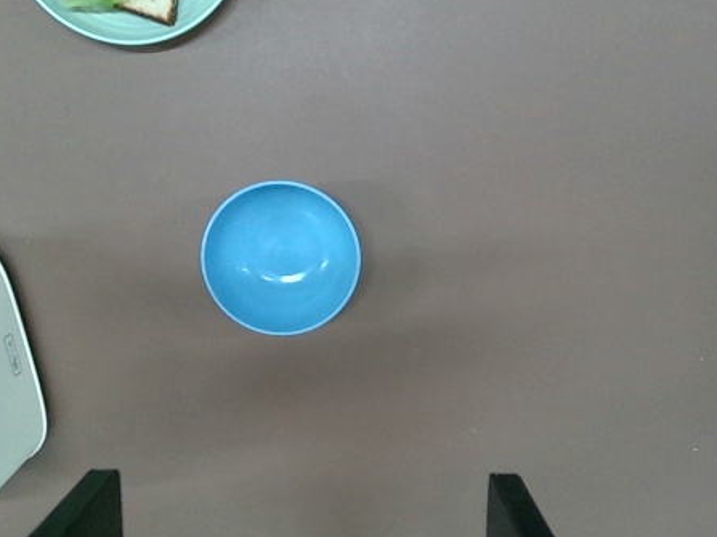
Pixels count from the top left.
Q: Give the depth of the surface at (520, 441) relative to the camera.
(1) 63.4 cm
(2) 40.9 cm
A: (1)
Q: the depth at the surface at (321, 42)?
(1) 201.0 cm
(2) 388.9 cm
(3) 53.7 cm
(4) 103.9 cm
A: (3)
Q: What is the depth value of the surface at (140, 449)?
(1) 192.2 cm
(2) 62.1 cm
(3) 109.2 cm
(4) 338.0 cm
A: (2)
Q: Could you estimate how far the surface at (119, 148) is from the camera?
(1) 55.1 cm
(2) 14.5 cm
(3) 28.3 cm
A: (1)
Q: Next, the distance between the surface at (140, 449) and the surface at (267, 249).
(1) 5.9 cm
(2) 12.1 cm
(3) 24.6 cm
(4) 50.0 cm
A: (3)
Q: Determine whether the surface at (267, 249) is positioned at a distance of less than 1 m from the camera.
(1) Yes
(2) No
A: (1)
